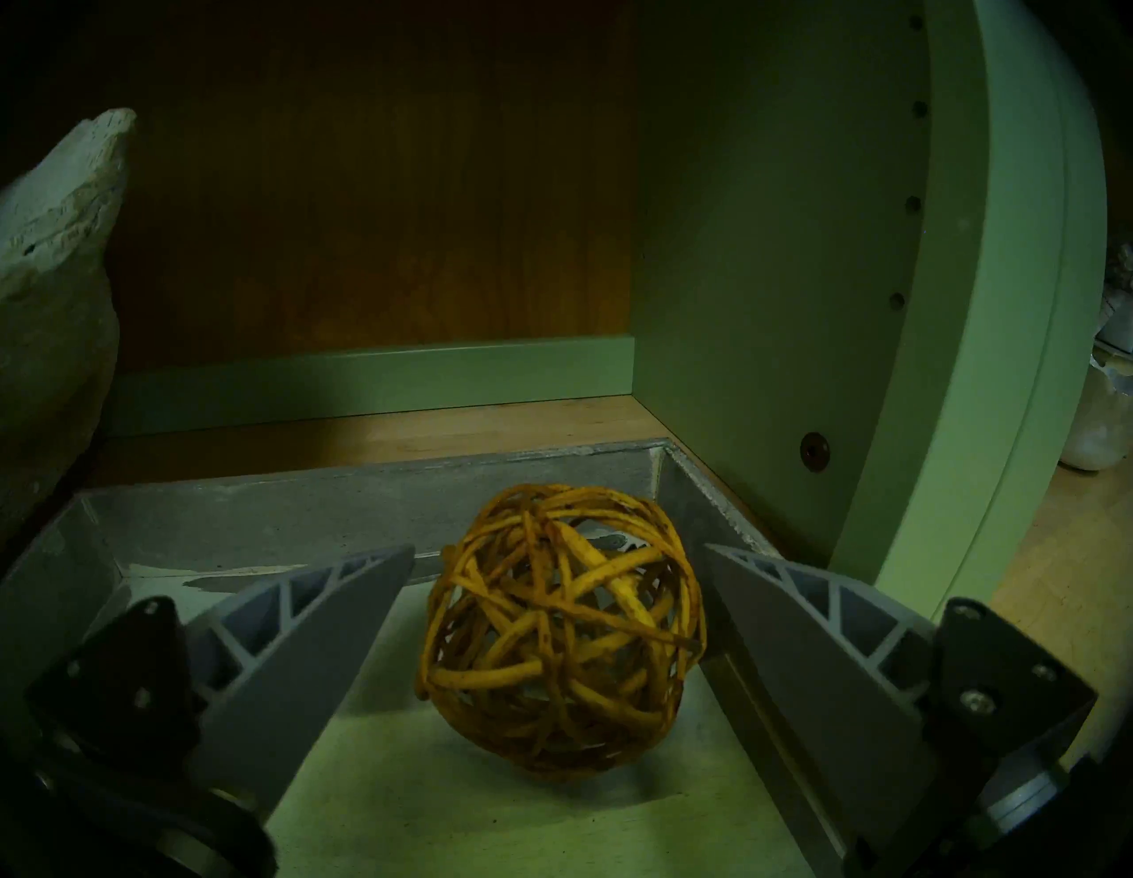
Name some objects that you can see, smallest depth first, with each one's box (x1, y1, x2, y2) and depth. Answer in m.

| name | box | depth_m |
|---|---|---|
| yellow wicker ball | [416, 485, 706, 779] | 0.079 |
| gray metal tray | [0, 440, 843, 876] | 0.104 |

